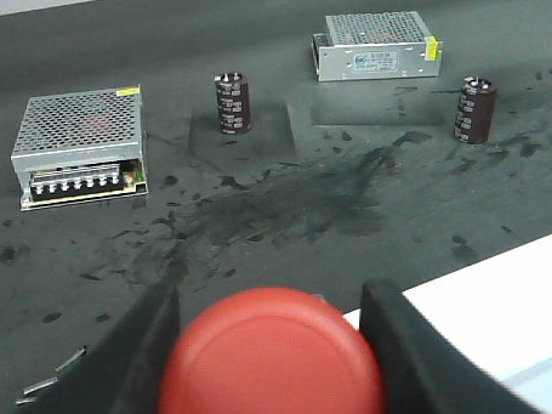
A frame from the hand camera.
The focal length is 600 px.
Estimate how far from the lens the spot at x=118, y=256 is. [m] The camera is 0.422 metres from the spot at x=118, y=256.
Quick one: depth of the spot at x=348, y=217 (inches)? 17.6 inches or so.
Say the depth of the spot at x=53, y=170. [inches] 18.3 inches from the camera.
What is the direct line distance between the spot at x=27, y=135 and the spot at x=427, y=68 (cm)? I get 40.3 centimetres.
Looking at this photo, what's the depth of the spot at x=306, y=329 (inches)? 3.9 inches from the camera.
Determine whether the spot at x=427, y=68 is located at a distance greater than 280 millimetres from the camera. Yes
